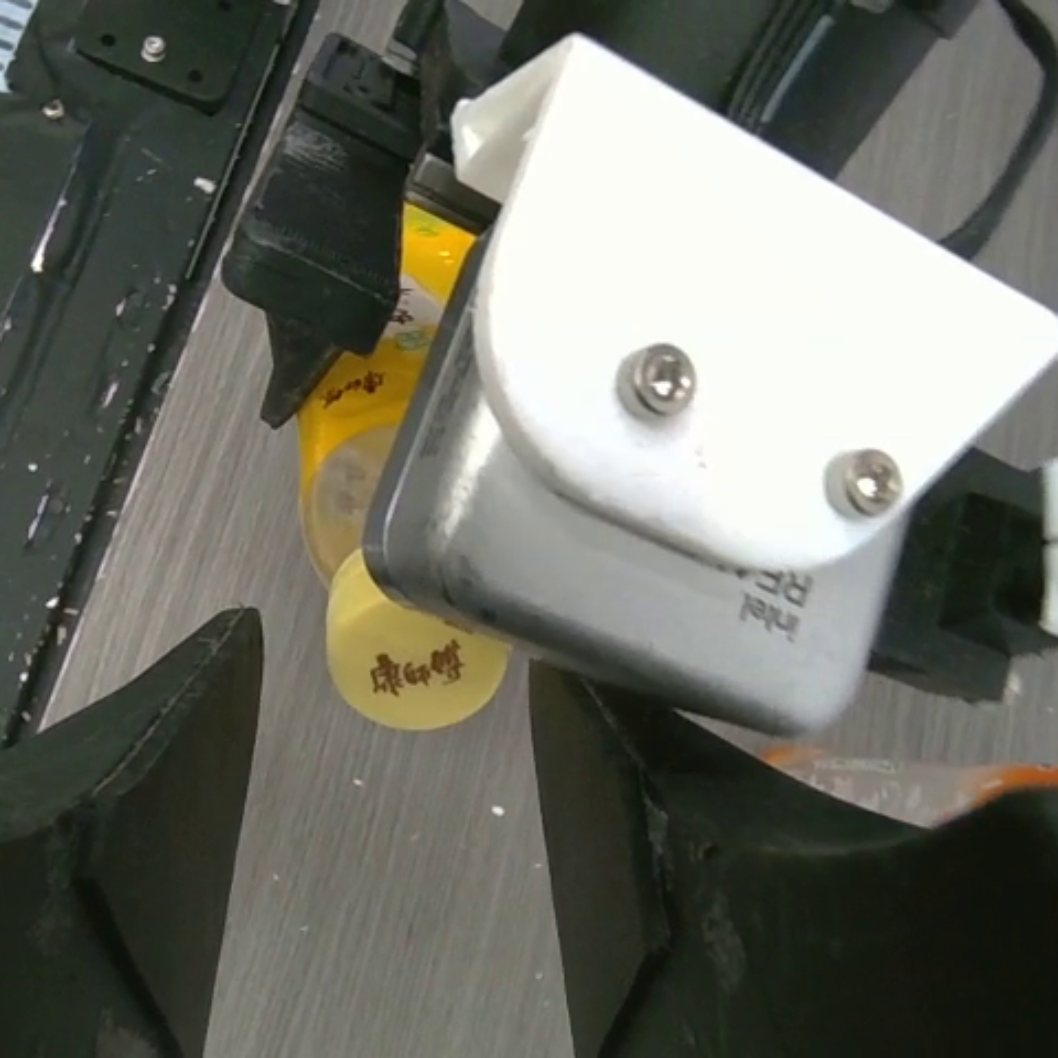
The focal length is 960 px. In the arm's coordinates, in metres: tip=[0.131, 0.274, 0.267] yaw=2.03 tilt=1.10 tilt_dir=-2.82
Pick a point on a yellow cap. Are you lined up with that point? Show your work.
Yellow cap: at (419, 671)
Spot straight below the gripper: (388, 639)
Error right in the image ≈ 0.007 m
Error up in the image ≈ -0.004 m
Image right, in the arm's axes = (cos(yaw), sin(yaw)) = (cos(2.03), sin(2.03)) = (-0.443, 0.896)
Image up, in the arm's axes = (-sin(yaw), cos(yaw)) = (-0.896, -0.443)
Move = error right · image right + error up · image up = 0.007 · (-0.443, 0.896) + (-0.004) · (-0.896, -0.443) = (0.000, 0.008) m
Target = tip + move = (0.131, 0.274) + (0.000, 0.008) = (0.131, 0.282) m
Length of the move = √(0.000² + 0.008²) = 0.008 m
Lined up (within 0.02 m)? 0.008 < 0.02, so yes
